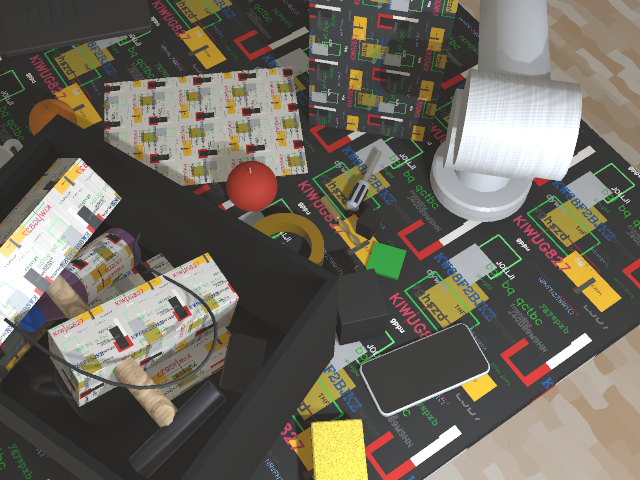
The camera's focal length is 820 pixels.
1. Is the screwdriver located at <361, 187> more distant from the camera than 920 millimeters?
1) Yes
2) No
1
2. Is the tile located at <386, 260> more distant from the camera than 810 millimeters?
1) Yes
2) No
1
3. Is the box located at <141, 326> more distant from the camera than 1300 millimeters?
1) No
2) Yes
1
